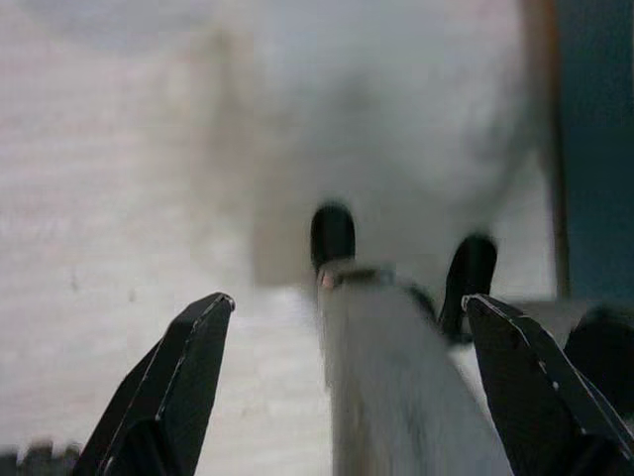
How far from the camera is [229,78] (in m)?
0.613

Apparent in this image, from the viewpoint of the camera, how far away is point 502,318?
95 millimetres

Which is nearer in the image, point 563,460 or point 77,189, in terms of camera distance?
point 563,460

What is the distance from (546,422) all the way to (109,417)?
0.079 m

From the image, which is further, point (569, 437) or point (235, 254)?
point (235, 254)

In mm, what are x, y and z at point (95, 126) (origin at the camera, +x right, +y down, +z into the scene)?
(-344, -169, 617)

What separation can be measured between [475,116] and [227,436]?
0.668 meters

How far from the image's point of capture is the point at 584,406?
2.81 inches

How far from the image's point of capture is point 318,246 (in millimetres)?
634

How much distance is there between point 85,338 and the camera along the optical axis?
65.1cm

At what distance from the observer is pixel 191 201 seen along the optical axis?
637 millimetres

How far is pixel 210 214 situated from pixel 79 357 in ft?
1.045

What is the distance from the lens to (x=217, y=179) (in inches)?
25.00

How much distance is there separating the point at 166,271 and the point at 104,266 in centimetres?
9.7

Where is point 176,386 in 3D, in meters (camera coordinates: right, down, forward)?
(-0.026, 0.028, 0.075)

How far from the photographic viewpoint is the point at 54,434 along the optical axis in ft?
2.189

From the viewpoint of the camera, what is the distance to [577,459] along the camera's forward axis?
0.078 meters

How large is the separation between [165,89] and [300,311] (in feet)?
1.344

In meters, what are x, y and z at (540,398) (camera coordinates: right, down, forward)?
(0.043, 0.031, 0.077)

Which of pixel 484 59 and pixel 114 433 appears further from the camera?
pixel 484 59

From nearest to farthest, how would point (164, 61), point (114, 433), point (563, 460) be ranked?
point (114, 433), point (563, 460), point (164, 61)

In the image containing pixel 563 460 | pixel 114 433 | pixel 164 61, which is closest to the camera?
pixel 114 433

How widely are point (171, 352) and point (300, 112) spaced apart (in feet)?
1.914
